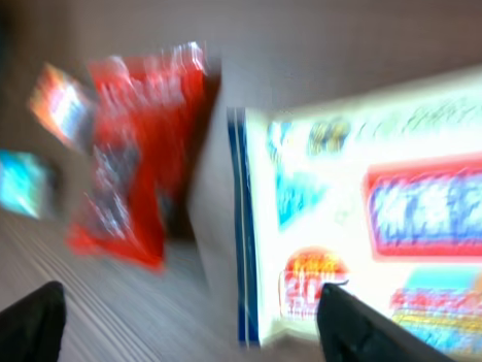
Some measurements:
If the end effector should aim straight at the packet at (149, 87), what in-plane move is needed?
=> 3.4 cm left / 2.4 cm up
how far is the packet at (149, 87) in front of gripper along the direction its pointing
=> about 20.0 cm
